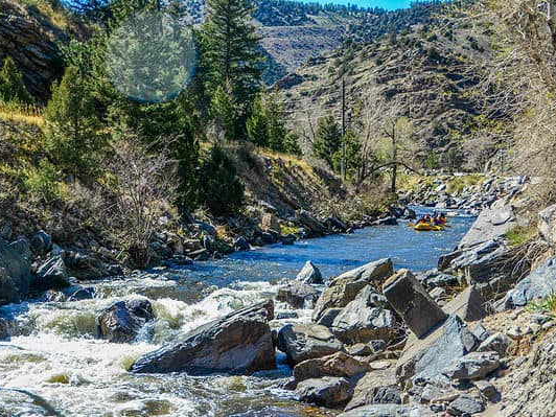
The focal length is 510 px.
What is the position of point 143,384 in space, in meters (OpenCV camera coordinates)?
(-2.06, 2.69, 7.91)

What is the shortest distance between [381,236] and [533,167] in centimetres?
1953

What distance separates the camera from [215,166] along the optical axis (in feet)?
90.4

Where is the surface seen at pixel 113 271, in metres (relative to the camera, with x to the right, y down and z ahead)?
(-5.29, 2.02, 16.60)

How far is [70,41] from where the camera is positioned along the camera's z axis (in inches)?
1437

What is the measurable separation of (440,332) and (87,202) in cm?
1606

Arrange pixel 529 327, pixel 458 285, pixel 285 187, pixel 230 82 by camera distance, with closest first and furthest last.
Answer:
pixel 529 327, pixel 458 285, pixel 285 187, pixel 230 82

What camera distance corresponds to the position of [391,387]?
6409mm

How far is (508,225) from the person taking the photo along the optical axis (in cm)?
1014

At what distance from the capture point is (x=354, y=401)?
22.0 ft

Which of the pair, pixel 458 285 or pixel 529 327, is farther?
pixel 458 285

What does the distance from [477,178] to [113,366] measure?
64.0m

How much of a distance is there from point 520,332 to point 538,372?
3.97 ft

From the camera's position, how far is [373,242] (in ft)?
82.0

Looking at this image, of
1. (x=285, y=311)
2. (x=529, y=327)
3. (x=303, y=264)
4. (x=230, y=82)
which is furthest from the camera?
(x=230, y=82)

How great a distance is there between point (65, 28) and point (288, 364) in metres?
38.9

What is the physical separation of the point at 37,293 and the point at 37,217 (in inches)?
182

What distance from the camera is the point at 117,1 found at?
35.1 metres

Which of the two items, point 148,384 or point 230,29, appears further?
point 230,29

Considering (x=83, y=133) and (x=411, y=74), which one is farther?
(x=83, y=133)

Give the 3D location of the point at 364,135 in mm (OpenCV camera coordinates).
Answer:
(8143, -6904, 48081)

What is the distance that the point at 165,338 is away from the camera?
10172 millimetres

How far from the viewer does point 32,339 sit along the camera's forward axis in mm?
10203
